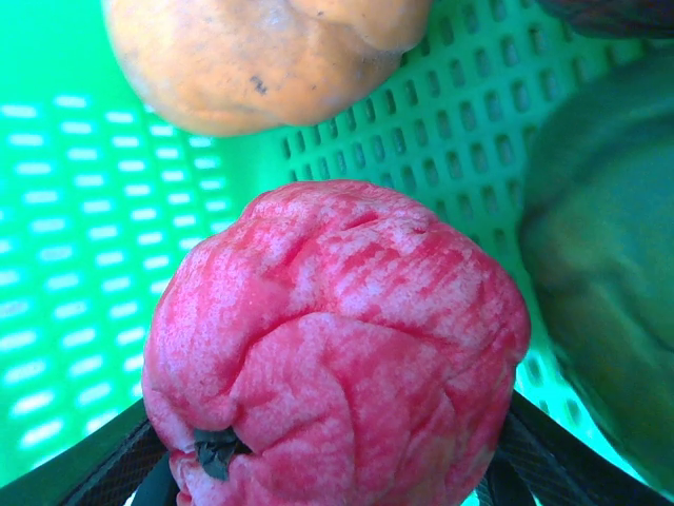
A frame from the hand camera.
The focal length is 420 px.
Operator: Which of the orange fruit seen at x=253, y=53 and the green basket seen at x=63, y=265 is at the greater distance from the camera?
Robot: It's the green basket.
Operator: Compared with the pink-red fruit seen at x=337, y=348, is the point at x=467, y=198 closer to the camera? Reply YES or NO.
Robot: NO
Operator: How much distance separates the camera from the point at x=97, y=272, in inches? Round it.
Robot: Somewhere near 4 in.
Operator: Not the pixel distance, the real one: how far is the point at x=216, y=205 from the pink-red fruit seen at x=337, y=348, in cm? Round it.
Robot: roughly 9 cm
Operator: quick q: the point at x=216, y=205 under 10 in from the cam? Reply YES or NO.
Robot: YES
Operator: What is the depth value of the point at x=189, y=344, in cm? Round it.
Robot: Around 7 cm.
